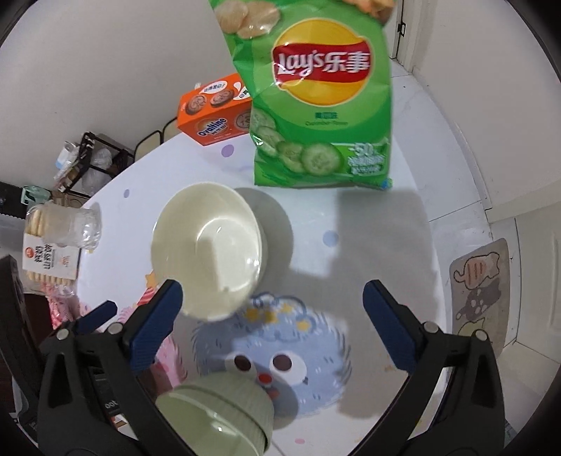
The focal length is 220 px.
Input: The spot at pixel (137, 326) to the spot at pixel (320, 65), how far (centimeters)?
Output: I'd say 16.6 cm.
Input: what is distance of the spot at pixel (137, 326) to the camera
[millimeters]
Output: Estimated at 63 mm.
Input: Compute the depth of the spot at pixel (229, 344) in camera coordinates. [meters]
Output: Looks like 0.206 m.
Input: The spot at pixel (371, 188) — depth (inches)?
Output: Roughly 7.4 in from the viewpoint.
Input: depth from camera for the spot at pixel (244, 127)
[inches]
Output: Maybe 8.6 in.
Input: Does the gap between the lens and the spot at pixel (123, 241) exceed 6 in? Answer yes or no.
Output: Yes
